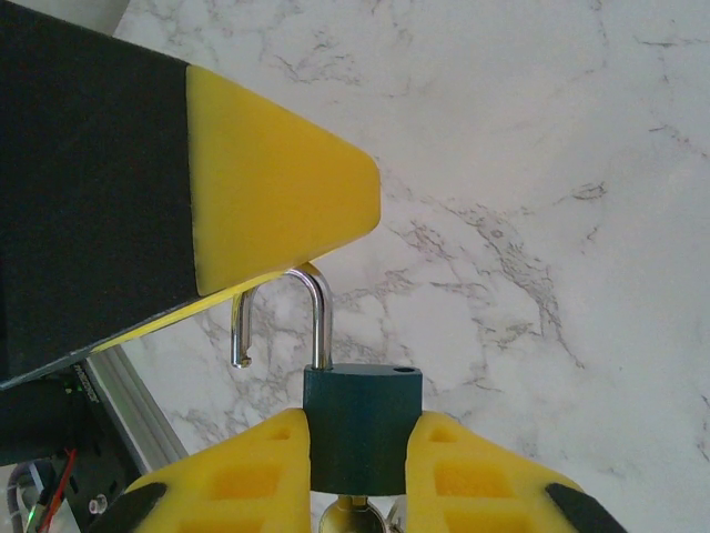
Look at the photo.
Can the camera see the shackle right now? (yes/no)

Yes

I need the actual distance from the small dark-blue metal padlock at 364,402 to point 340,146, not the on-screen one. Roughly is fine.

Around 5 cm

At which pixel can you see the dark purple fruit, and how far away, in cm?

I can't spot any dark purple fruit.

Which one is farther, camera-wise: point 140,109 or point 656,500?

Point 656,500

